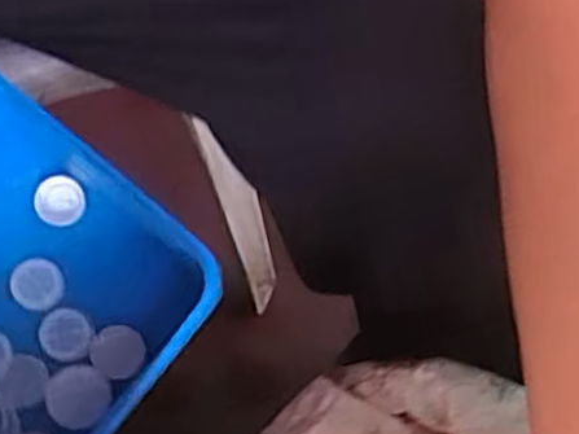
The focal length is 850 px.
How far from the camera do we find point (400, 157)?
0.473 meters

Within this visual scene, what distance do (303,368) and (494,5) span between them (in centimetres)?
61.1

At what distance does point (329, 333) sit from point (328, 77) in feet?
1.543

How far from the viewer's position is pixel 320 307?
0.894 meters

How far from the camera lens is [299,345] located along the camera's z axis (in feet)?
2.904

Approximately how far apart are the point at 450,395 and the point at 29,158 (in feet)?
0.984

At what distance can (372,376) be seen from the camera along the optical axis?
472 mm

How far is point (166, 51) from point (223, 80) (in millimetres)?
36

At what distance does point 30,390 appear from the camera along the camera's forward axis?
1.713ft

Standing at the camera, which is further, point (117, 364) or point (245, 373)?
point (245, 373)

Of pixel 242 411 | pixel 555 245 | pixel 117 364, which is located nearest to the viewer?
pixel 555 245

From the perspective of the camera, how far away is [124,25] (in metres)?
0.469

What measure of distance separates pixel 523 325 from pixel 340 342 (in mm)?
569

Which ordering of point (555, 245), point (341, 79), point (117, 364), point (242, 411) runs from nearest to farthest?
point (555, 245) < point (341, 79) < point (117, 364) < point (242, 411)

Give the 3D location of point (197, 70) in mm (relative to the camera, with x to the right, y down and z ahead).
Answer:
(-52, -84, 486)

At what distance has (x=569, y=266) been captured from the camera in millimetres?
296

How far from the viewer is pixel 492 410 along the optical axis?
17.99 inches

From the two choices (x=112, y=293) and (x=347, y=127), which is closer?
(x=347, y=127)

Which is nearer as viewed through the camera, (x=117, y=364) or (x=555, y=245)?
(x=555, y=245)

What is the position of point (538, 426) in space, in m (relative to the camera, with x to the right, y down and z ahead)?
(0.093, 0.079, 0.312)

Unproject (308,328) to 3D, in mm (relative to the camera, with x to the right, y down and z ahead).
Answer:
(21, 117, 890)

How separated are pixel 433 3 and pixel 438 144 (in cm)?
8.0

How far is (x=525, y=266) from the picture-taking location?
313 millimetres
